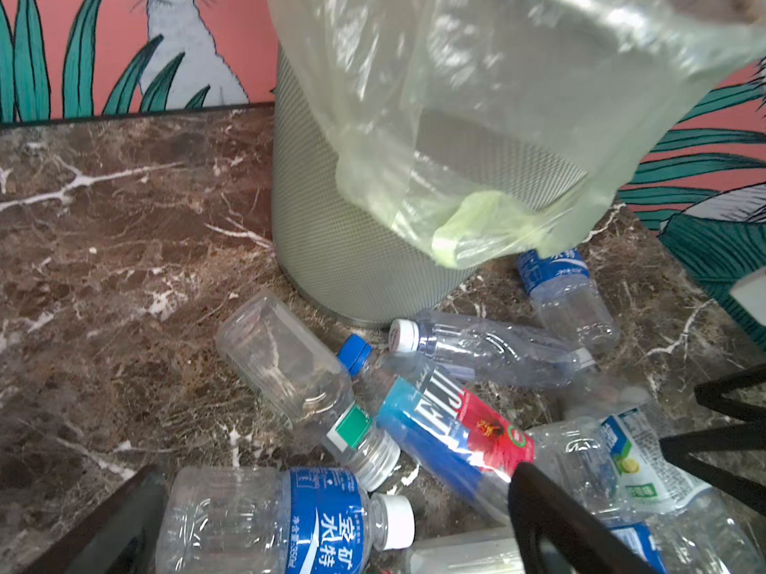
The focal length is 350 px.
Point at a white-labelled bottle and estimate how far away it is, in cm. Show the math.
Position in the image: (279, 358)
Edges: (236, 311), (388, 474)
Size in the image = sqrt((388 - 236)^2 + (474 - 311)^2) = 223 px
Physical size ≈ 16.0 cm
Distance = focal length * physical size / size in the image = 350 * 16.0 / 223 = 25.1 cm
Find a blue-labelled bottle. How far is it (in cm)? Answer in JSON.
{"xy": [568, 303], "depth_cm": 36.8}
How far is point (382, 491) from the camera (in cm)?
29.0
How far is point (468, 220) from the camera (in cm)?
20.3
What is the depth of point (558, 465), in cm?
28.1
